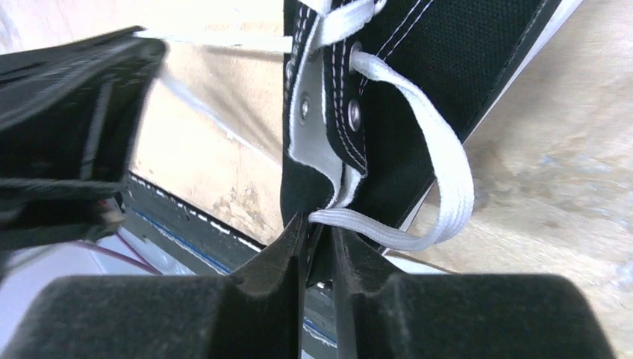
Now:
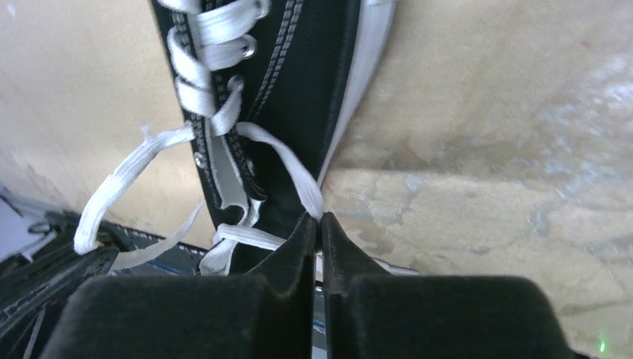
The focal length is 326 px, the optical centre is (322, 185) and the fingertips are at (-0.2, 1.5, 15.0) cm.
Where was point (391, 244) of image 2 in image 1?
[427, 256]
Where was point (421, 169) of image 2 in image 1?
[501, 180]
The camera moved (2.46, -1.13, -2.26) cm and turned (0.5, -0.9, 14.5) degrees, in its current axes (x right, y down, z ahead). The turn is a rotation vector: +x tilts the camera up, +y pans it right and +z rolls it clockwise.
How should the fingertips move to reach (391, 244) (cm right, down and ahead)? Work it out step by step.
Same point in image 1: (427, 256)
Lens distortion: small
With the camera's turn undone = (427, 256) rotated by (-0.5, 0.9, -14.5) degrees = (448, 230)
Parallax in x = 448 - 391 = 57 px
Pixels from centre = 448 - 322 = 126 px
Depth = (focal length * move right - pixels from centre * move ahead) / parallax = (326 * 2.46 - 126 * (-2.26)) / 57 = (801.96 - (-284.76)) / 57 = 1086.72 / 57 = 19.1 cm
Right of the camera = (x - centre x) * depth / focal length = (391 - 322) * 19.1 / 326 = 4.0 cm
Down from the camera = (y - centre y) * depth / focal length = (244 - 185) * 19.1 / 326 = 3.5 cm
From the fingertips = (right, down, depth) - fingertips = (4.0, 3.5, 19.1) - (-0.2, 1.5, 15.0) = (4.2, 2.0, 4.1) cm
Between the fingers? no
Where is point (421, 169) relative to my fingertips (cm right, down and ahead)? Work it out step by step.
Same point in image 1: (501, 180)
Lens distortion: small
With the camera's turn undone = (501, 180) rotated by (-0.5, 0.9, -14.5) degrees = (501, 137)
Parallax in x = 501 - 421 = 80 px
Pixels from centre = 501 - 322 = 179 px
Depth = (focal length * move right - pixels from centre * move ahead) / parallax = (326 * 2.46 - 179 * (-2.26)) / 80 = (801.96 - (-404.54)) / 80 = 1206.5 / 80 = 15.1 cm
Right of the camera = (x - centre x) * depth / focal length = (421 - 322) * 15.1 / 326 = 4.6 cm
Down from the camera = (y - centre y) * depth / focal length = (169 - 185) * 15.1 / 326 = -0.7 cm
From the fingertips = (right, down, depth) - fingertips = (4.6, -0.7, 15.1) - (-0.2, 1.5, 15.0) = (4.8, -2.2, 0.1) cm
Between the fingers? no
